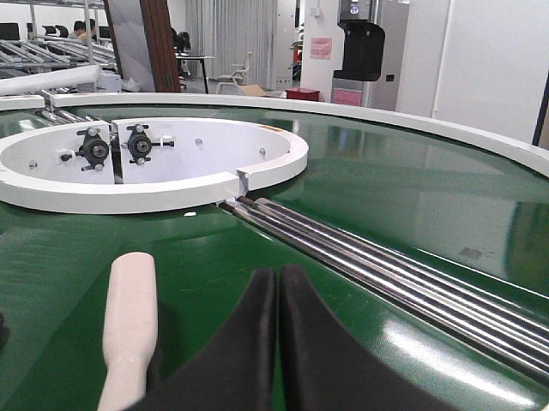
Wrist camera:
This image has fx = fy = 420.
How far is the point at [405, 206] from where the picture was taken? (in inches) 27.8 in
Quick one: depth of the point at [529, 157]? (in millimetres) 961 mm
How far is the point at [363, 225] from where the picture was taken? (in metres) 0.631 m
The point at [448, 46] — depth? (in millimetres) 3382 mm
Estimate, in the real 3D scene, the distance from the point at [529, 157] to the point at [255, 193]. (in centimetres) 65.0 cm
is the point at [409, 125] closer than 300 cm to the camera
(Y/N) Y
